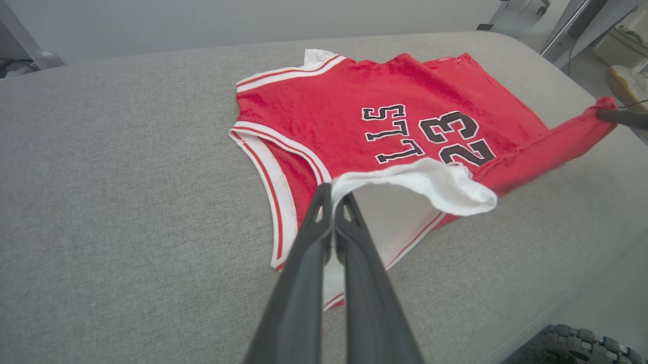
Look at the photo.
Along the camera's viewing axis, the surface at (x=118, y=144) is 250mm out.
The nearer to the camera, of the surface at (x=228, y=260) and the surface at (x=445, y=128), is the surface at (x=228, y=260).
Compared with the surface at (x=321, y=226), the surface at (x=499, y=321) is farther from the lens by 149mm.
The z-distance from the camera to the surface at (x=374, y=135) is 298mm.
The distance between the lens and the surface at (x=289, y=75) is 307mm.
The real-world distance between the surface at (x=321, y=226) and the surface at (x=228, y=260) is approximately 162mm.
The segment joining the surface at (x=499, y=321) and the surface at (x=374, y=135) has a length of 229mm.
